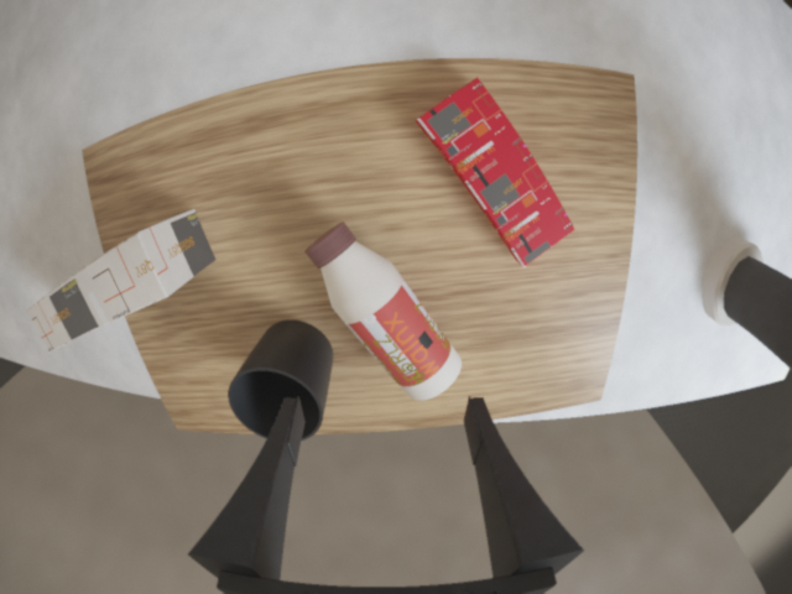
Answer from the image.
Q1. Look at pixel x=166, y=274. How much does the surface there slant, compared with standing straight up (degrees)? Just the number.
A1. 0

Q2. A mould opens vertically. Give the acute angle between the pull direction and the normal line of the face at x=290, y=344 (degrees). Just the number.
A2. 88

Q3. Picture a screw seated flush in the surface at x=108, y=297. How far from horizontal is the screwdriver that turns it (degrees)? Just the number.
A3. 90

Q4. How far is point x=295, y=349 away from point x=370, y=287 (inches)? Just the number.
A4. 2.6

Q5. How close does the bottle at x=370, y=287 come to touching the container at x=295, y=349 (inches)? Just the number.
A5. 1.2

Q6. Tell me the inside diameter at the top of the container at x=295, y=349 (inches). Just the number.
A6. 2.4

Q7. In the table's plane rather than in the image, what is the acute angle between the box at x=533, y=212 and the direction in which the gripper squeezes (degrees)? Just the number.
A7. 51

